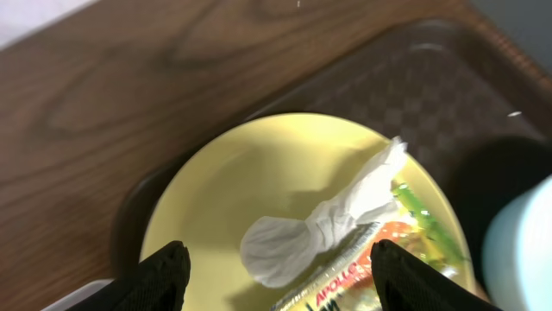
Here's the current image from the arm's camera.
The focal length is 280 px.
In the wrist camera image, the vertical offset of the black tray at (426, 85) from the gripper's pointing line is 1 in up.
The fingertips would draw level with the plate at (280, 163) after a forward move of 4 in.
To center on the black tray, the arm must translate right.
Counting only the direction the gripper points, the black tray is ahead of the jaw tips by 6 in.
